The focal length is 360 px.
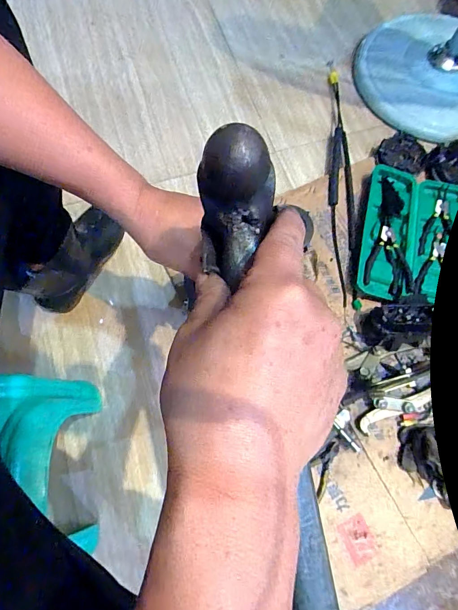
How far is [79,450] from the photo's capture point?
0.615 metres

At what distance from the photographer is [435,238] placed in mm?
751

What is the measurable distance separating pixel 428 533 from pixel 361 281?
1.406 feet

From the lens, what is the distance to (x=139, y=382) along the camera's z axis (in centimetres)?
65.6

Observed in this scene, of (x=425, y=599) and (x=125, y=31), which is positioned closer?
(x=425, y=599)

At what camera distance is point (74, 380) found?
647 mm

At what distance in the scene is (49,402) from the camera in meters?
0.495

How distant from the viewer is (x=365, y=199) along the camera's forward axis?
0.789 meters

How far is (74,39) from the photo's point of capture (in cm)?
93.9

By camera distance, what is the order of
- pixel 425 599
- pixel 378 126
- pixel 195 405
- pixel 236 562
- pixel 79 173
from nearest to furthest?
pixel 236 562 < pixel 195 405 < pixel 79 173 < pixel 425 599 < pixel 378 126

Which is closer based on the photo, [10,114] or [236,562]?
[236,562]

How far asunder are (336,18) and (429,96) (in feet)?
1.224

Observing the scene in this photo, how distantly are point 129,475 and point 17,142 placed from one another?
53.3cm

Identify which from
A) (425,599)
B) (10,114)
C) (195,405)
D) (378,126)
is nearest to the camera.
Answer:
(195,405)

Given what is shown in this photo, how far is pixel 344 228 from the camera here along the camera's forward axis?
764 mm

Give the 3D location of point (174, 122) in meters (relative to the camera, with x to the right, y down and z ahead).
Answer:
(-0.130, -0.440, 0.869)

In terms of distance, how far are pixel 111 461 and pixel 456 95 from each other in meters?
1.106

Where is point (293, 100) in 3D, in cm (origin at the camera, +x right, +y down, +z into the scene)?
(16.1, -51.0, 90.0)

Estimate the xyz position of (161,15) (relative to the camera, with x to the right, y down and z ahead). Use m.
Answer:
(-0.180, -0.770, 0.956)

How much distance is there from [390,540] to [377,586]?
0.217ft

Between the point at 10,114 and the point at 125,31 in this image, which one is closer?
the point at 10,114

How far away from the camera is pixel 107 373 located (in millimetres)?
662

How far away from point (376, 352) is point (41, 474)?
549mm
